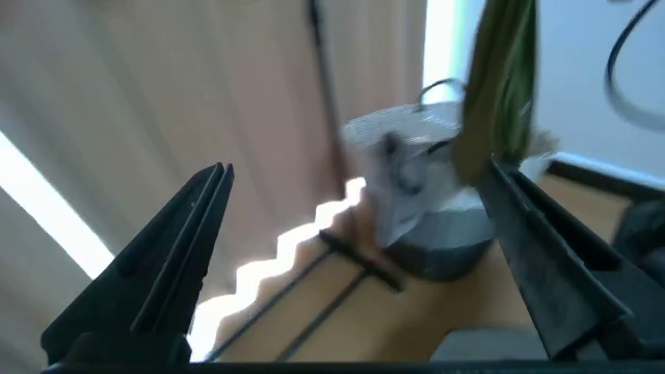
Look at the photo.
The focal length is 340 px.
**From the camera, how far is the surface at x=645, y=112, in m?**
1.050

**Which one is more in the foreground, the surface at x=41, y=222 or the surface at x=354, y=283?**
surface at x=41, y=222

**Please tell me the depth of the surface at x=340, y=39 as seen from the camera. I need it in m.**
1.060

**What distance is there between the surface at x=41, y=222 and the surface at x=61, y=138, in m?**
0.170

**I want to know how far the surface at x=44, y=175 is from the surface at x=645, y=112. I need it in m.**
1.589

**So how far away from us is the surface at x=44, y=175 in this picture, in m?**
0.617

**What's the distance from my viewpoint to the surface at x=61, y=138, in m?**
0.634

